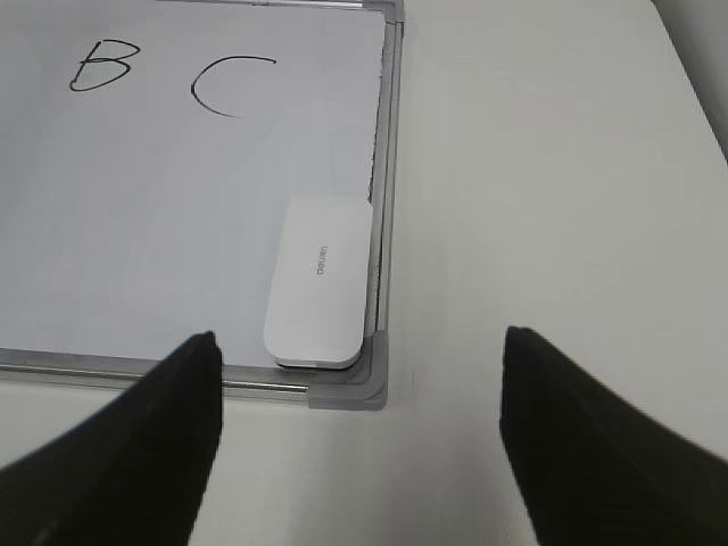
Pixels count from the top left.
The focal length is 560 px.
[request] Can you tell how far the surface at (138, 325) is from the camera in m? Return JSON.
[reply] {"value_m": 0.375}
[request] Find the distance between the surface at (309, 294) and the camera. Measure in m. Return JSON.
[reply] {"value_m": 0.369}
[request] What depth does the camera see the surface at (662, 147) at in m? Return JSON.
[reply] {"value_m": 0.484}
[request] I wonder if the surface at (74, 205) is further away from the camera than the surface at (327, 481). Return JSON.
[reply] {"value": true}
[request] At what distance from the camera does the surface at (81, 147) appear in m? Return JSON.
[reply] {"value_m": 0.477}
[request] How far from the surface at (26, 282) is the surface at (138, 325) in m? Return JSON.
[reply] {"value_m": 0.093}
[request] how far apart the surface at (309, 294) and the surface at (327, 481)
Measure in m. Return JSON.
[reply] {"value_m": 0.115}
